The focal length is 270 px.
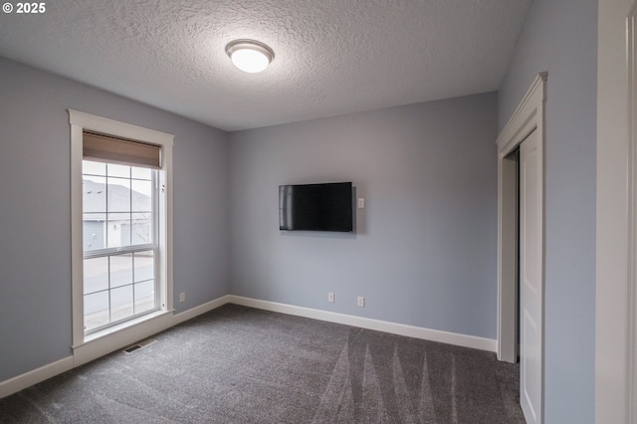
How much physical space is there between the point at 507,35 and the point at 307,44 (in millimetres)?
1399

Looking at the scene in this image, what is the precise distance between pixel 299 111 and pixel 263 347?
9.09 ft

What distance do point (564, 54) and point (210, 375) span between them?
320 cm

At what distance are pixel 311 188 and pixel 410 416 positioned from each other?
252 centimetres

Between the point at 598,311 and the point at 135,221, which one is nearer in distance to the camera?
the point at 598,311

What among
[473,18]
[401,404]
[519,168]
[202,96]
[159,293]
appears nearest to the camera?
[473,18]

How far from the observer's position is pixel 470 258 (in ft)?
9.56

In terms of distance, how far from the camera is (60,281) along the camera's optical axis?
2.49 m

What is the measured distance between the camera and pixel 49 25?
1.79m

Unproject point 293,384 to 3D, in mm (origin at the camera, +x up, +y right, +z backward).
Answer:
(-1465, -215, -2326)

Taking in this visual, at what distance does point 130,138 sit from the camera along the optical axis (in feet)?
10.0

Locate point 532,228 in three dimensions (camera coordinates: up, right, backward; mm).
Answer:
(-104, 1356, -1733)

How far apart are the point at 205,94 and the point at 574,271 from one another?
10.5ft

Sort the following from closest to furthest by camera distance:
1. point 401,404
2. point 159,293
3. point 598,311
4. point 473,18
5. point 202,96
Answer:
1. point 598,311
2. point 473,18
3. point 401,404
4. point 202,96
5. point 159,293

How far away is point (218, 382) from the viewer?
7.74 ft

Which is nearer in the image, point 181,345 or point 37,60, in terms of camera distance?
point 37,60

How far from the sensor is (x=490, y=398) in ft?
6.99

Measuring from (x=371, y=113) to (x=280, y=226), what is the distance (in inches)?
75.1

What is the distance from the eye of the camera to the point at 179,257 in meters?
3.61

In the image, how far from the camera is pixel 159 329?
334 centimetres

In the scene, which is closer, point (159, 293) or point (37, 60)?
point (37, 60)

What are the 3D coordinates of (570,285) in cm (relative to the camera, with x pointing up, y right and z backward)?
(-29, 101, -109)

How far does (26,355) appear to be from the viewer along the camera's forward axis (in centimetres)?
229
